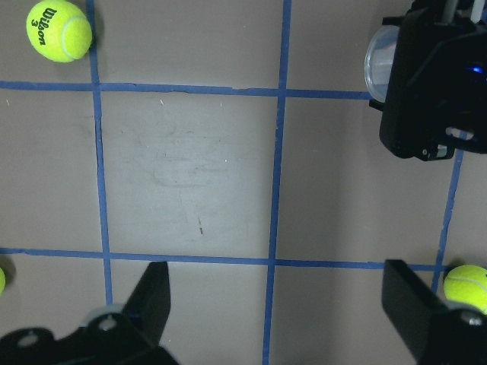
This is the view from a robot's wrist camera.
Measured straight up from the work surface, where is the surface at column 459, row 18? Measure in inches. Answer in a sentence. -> Its height is 7.1 inches.
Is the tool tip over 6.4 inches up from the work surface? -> Yes.
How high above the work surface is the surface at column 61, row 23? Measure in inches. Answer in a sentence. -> It's 2.2 inches up.
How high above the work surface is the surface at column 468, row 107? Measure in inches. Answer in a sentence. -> It's 9.2 inches up.
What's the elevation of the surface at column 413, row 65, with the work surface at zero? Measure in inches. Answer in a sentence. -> It's 7.8 inches up.
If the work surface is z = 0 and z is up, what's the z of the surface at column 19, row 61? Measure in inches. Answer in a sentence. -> Its height is 0.0 inches.
